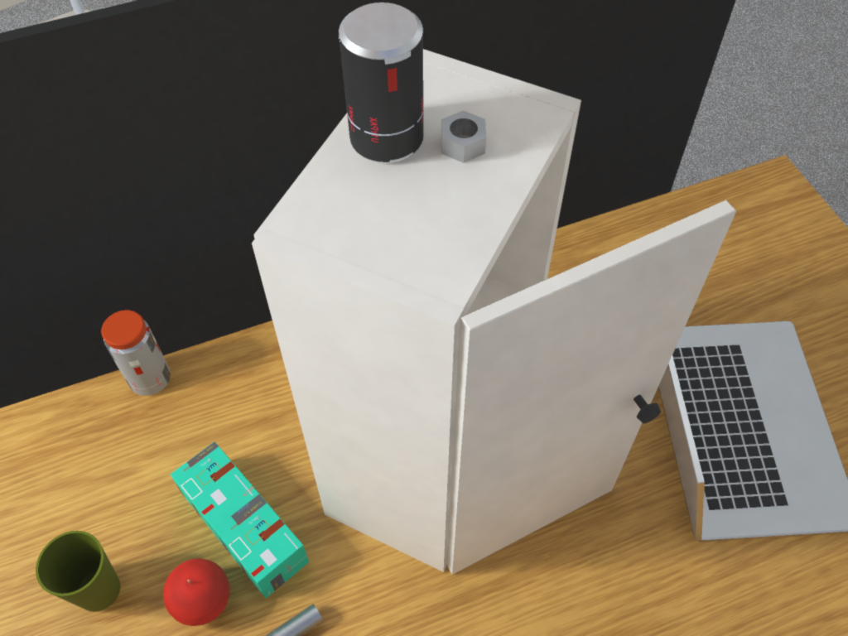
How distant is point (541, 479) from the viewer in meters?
1.046

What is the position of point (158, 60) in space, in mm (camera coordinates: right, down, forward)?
(-380, -368, 1259)

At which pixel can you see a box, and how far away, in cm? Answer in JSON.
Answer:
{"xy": [241, 518], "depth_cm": 115.5}

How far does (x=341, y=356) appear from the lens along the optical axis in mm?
810

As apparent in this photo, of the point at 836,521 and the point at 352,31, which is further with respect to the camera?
the point at 836,521

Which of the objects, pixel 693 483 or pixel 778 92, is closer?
pixel 693 483

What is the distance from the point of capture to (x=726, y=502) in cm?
122.3

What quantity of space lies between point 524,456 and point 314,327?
0.993 ft

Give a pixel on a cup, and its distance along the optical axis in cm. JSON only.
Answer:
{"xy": [76, 569], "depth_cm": 115.5}

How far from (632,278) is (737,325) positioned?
0.720 metres

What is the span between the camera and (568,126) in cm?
80.7

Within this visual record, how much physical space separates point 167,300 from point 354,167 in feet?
3.325

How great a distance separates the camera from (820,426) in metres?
1.288

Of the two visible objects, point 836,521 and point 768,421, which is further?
point 768,421

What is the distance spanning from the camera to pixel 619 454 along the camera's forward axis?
1123 millimetres

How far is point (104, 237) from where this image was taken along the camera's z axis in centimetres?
149.0

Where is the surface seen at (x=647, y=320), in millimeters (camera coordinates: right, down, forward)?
(210, 2, 829)

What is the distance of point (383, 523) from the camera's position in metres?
1.139

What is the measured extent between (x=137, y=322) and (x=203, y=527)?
0.301 meters
